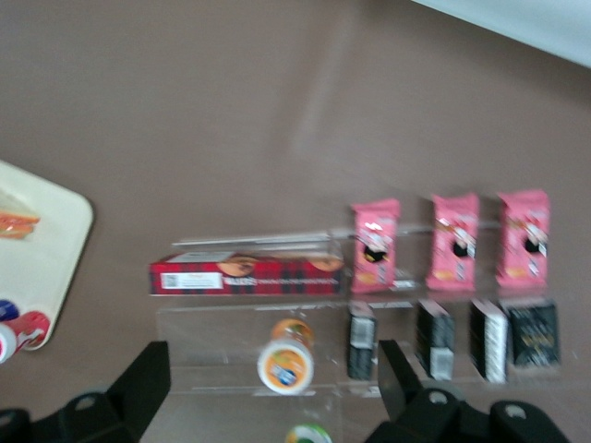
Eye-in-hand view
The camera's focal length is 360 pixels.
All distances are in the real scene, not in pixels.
**Question:** what is distance between the spot at <407, 368> and the spot at <452, 246>
A rough figure will do. Say it as you would aloud.
**Answer:** fifteen inches

**Question:** Which of the spot at <407, 368> or the spot at <79, 63> is the shorter distance from the camera?
**Answer:** the spot at <407, 368>

**Question:** please estimate depth for the spot at <371, 80>
A rough figure will do. Say it as you would aloud.
**Answer:** twenty inches

**Question:** Checking: how far is the spot at <467, 14> from my camera right now? A rough figure will do. Say it as you would aloud.
**Answer:** nineteen inches

**Question:** Does the spot at <452, 246> lie beyond 28 inches of the camera? Write 1 for yes and 0 for no.
**Answer:** 0

